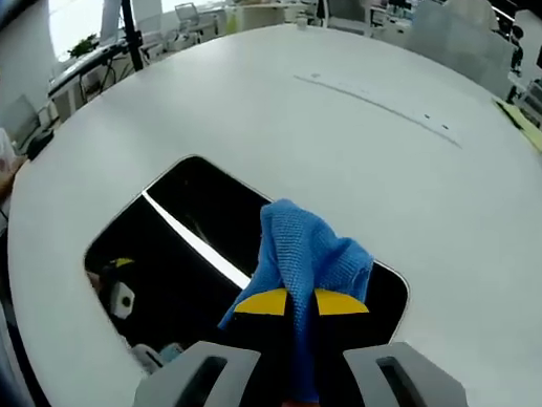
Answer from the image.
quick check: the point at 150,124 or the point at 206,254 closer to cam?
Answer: the point at 206,254
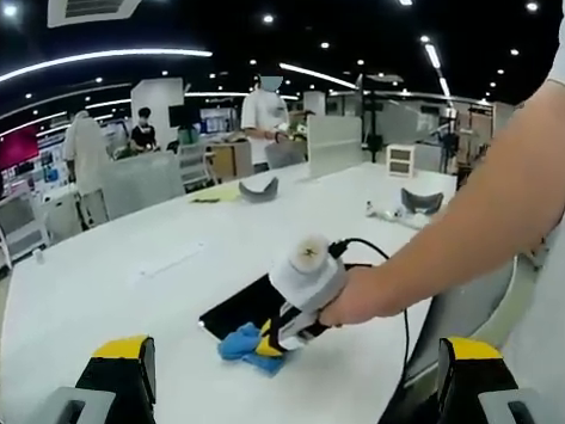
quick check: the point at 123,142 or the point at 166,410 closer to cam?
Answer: the point at 166,410
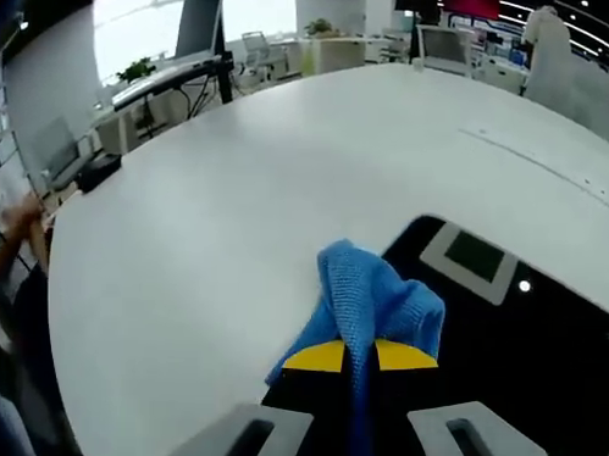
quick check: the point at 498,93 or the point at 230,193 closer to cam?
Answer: the point at 230,193
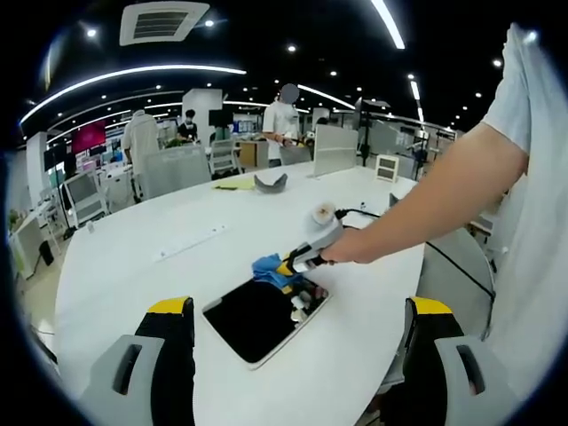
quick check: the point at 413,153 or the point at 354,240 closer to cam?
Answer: the point at 354,240
